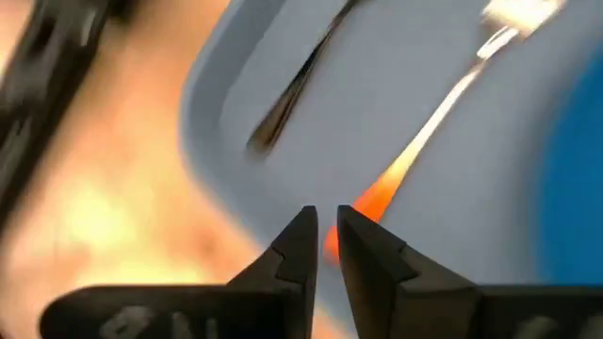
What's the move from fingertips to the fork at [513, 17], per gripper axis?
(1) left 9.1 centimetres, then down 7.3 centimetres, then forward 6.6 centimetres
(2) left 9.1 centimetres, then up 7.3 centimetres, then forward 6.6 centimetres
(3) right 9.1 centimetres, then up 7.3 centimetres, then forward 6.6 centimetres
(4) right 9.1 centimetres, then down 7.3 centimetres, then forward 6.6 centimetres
3
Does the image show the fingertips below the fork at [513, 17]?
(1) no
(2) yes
2
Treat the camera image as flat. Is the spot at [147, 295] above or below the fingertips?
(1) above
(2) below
2
